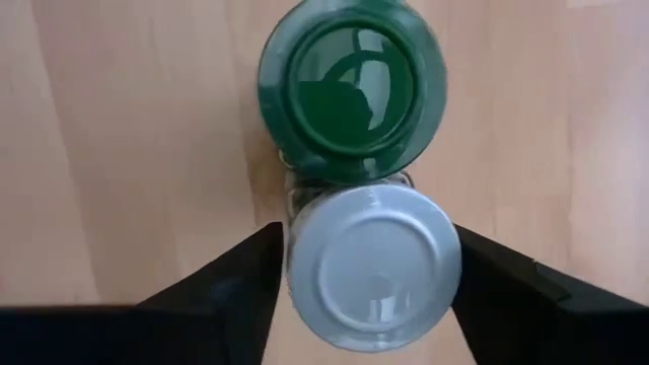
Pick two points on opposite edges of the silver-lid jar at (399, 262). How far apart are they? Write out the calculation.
Real span ~ 4.4 cm
Endpoints: (289, 286), (461, 249)
Span in pixels = sqrt((461 - 289)**2 + (286 - 249)**2) = 176 px
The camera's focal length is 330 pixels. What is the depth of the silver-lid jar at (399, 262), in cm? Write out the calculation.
Depth = focal length * real span / span in pixels = 330 * 4.4 / 176 = 8.3 cm
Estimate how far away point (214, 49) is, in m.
0.172
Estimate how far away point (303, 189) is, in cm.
9.9
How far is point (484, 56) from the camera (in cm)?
18.6
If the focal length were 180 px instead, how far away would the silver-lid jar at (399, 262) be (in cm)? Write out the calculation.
Depth = focal length * real span / span in pixels = 180 * 4.4 / 176 = 4.5 cm
